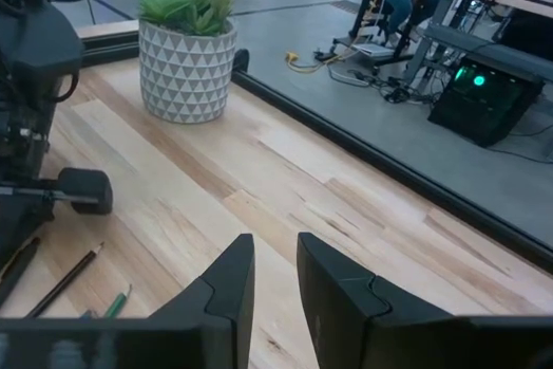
left or right from the jaws to the black pen at <15, 270>:
Left.
offset to the dark slim stick at <83, 263>, gripper frame:
Left: 152 mm, down: 116 mm, forward: 163 mm.
EE-frame delta to the potted plant at <186, 30>:
Left: 83 mm, up: 87 mm, forward: 378 mm.
the green pencil at <120, 298> distance from viewpoint:
283 mm.
Hand cam up/down from the gripper's centerline for the black pen at <15, 270>:
Down.
